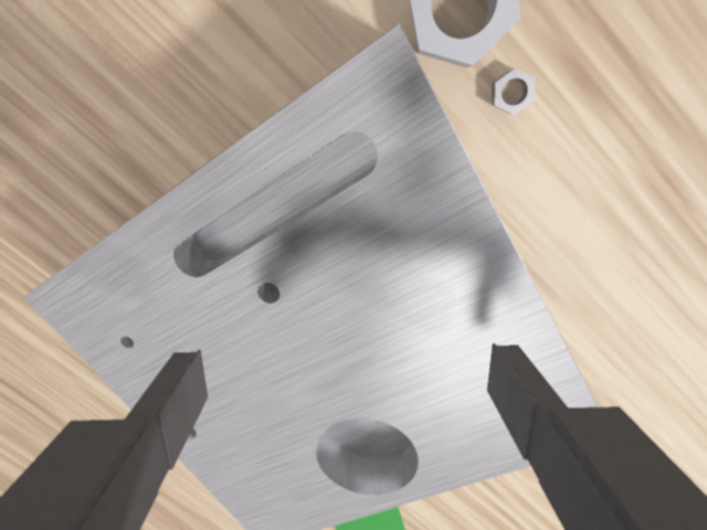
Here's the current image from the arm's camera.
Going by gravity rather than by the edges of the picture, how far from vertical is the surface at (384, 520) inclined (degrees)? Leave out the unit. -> 90
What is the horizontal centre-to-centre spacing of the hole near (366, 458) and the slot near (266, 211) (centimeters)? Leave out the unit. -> 12.6
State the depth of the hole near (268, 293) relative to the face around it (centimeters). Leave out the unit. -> 1.2
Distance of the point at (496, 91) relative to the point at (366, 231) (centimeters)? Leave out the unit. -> 8.8
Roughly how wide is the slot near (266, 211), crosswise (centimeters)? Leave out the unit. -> 1.6
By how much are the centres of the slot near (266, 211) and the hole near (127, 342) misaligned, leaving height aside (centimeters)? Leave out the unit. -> 9.6
